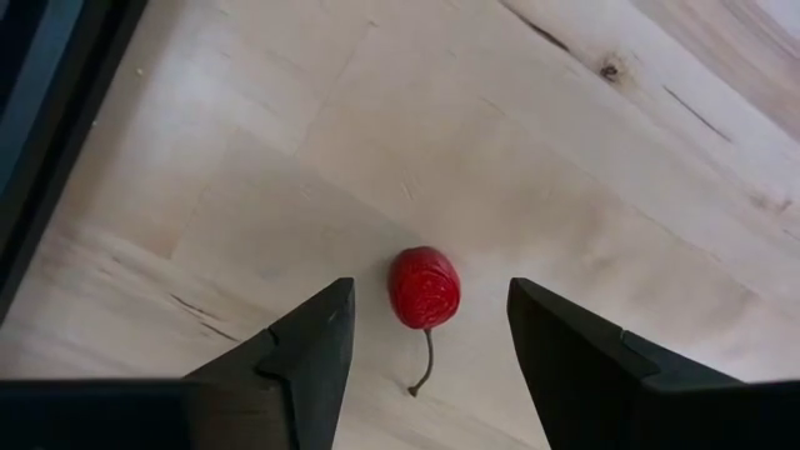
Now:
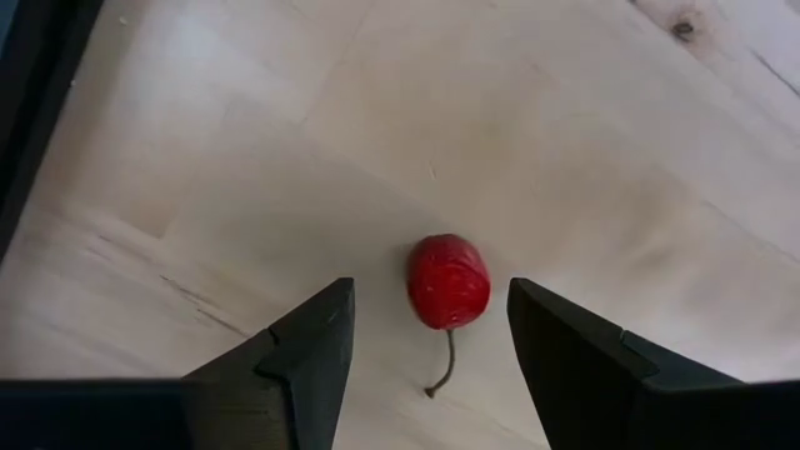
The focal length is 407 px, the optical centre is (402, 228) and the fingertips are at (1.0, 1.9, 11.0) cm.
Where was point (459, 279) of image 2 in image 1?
[433, 284]
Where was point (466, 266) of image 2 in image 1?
[439, 273]
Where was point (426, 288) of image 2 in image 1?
[406, 293]
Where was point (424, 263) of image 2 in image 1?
[403, 271]
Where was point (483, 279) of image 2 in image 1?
[454, 284]
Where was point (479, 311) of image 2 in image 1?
[452, 312]
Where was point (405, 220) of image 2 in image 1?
[385, 236]
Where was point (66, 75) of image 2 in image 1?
[89, 118]
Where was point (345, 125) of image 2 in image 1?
[332, 154]
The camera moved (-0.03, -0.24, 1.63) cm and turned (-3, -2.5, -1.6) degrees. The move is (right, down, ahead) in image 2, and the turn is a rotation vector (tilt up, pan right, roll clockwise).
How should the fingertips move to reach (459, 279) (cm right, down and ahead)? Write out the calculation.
In image 1: (433, 284)
Lens distortion: small
Without the rotation = (433, 284) rotated by (3, 2.5, 1.6) degrees = (449, 264)
Shift in y = 264 − 279 = -15 px
Pixels from centre = 264 − 228 = 36 px
Depth = (focal length × move down − pixels from centre × move ahead) ÷ shift = (407 × (-0.24) − 36 × 1.63) ÷ (-15) = (-97.68 − 58.68) ÷ (-15) = -156.36 ÷ (-15) = 10.4 cm
Right of the camera = (x − centre x) × depth ÷ focal length = (459 − 402) × 10.4 ÷ 407 = 1.5 cm
Down from the camera = (y − centre y) × depth ÷ focal length = (279 − 228) × 10.4 ÷ 407 = 1.3 cm
From the fingertips = (right, down, depth) − fingertips = (1.5, 1.3, 10.4) − (1.0, 1.9, 11.0) = (0.5, -0.6, -0.6) cm
Is that point where the fingertips would close? yes
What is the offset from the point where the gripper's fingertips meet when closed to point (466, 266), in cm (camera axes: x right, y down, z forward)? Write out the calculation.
In image 1: (439, 273)
Lens distortion: small
Without the rotation = (439, 273) rotated by (3, 2.5, 1.6) degrees = (456, 253)
Shift in y = 253 − 266 = -13 px
Pixels from centre = 253 − 228 = 25 px
Depth = (focal length × move down − pixels from centre × move ahead) ÷ shift = (407 × (-0.24) − 25 × 1.63) ÷ (-13) = (-97.68 − 40.75) ÷ (-13) = -138.43 ÷ (-13) = 10.6 cm
Right of the camera = (x − centre x) × depth ÷ focal length = (466 − 402) × 10.6 ÷ 407 = 1.7 cm
Down from the camera = (y − centre y) × depth ÷ focal length = (266 − 228) × 10.6 ÷ 407 = 1.0 cm
From the fingertips = (right, down, depth) − fingertips = (1.7, 1.0, 10.6) − (1.0, 1.9, 11.0) = (0.7, -0.9, -0.4) cm
Is that point where the fingertips would close? yes
